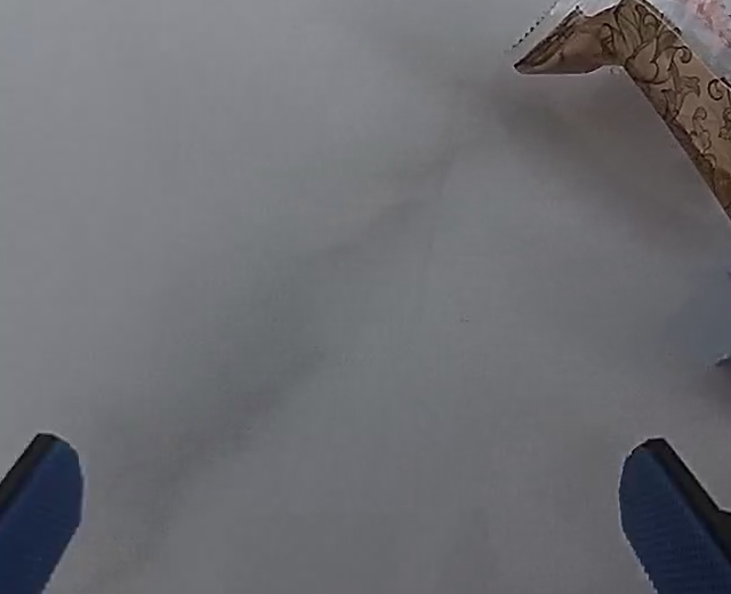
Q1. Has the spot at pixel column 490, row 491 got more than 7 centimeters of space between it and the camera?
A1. yes

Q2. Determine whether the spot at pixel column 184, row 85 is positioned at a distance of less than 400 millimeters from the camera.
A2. yes

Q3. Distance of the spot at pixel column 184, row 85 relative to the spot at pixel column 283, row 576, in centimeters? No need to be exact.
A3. 15

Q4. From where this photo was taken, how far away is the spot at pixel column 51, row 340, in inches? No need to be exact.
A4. 7

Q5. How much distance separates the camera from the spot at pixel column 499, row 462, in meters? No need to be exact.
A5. 0.17

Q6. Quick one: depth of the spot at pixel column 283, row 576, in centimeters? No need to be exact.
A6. 16

